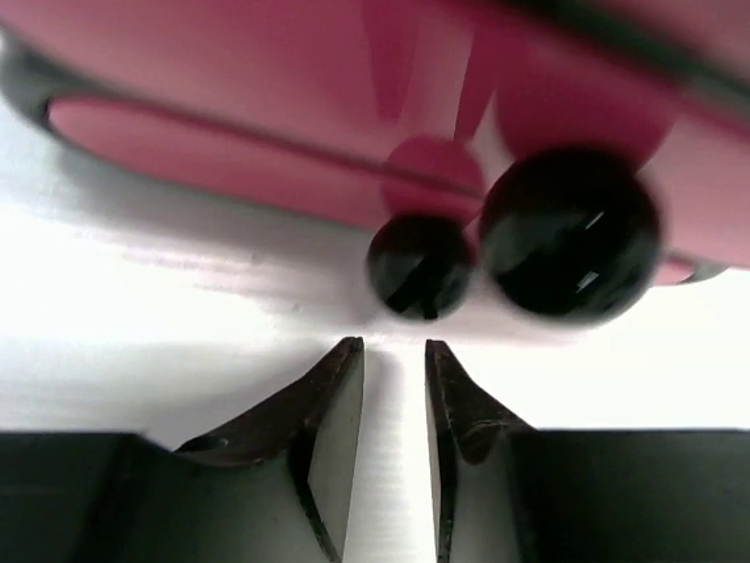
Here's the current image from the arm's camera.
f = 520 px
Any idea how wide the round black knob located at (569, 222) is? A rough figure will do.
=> 3 centimeters wide.
